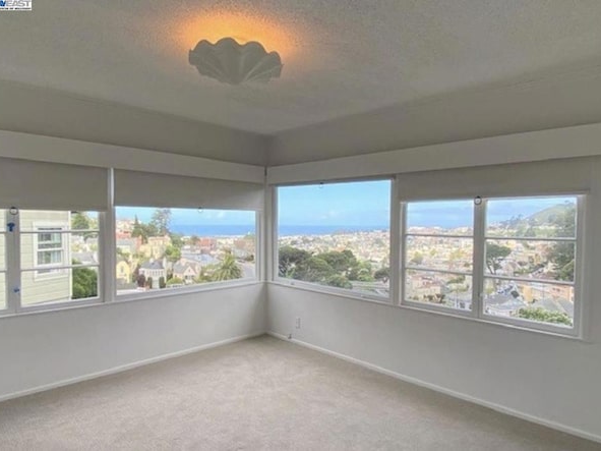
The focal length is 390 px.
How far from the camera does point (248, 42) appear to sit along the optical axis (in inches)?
85.5

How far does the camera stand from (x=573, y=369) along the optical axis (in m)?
2.77

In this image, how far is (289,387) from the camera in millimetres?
3425

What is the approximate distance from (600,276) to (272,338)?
3385 mm

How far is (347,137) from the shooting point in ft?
13.5

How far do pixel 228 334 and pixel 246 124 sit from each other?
2.47 m

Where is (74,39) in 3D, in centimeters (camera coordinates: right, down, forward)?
(-133, -110, 227)

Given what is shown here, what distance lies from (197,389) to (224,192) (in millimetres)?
2176

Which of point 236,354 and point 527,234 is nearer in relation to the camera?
point 527,234

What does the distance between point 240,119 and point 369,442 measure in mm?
3198

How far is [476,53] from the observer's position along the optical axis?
2.45m

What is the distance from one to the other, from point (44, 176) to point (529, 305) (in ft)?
13.4

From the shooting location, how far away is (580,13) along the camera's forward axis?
1968 mm

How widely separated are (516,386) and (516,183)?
5.12ft

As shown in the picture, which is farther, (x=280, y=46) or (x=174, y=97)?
(x=174, y=97)

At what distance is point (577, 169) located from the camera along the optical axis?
2.75 meters

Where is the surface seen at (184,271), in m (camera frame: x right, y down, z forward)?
(-1.31, 0.52, 4.34)

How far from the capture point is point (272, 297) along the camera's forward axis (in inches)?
196

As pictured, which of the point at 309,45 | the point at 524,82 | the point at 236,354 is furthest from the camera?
the point at 236,354

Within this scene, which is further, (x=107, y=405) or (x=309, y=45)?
(x=107, y=405)

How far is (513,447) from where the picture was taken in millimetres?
2586

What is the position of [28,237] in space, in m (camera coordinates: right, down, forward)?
(-2.29, 0.10, 3.23)

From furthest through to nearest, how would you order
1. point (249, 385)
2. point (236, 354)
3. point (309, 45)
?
1. point (236, 354)
2. point (249, 385)
3. point (309, 45)
